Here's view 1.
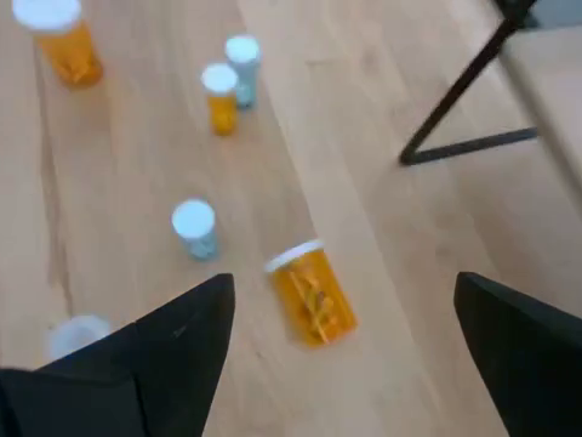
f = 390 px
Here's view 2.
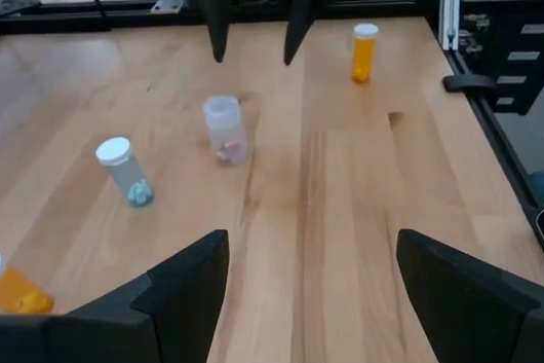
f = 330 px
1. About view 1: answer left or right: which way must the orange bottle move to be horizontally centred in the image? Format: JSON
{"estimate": "right"}
